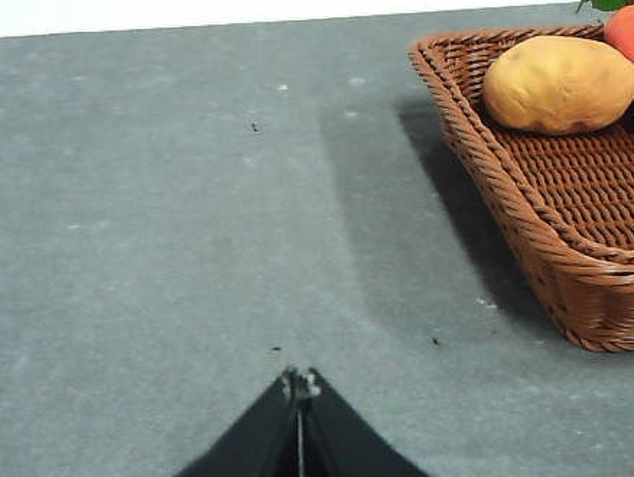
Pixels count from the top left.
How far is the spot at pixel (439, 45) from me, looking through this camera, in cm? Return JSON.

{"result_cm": 47}

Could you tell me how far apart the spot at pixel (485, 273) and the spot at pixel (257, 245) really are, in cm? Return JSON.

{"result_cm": 12}

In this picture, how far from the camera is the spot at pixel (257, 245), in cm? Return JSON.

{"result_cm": 36}

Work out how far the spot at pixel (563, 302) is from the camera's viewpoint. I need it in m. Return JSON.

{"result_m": 0.28}

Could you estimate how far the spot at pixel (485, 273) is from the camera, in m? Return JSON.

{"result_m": 0.34}

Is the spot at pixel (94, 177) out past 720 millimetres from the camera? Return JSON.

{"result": false}

